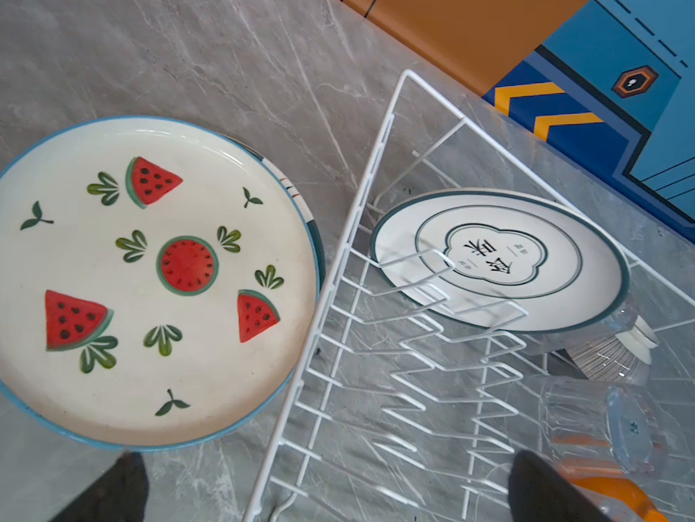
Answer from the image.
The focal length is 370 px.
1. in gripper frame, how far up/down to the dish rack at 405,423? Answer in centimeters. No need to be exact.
18 down
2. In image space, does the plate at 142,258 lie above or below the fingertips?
Above.
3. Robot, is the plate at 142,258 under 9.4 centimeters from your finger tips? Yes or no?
No.
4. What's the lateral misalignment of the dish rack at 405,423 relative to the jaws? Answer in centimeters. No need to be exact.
7 to the right
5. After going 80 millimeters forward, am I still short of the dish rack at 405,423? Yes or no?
Yes.
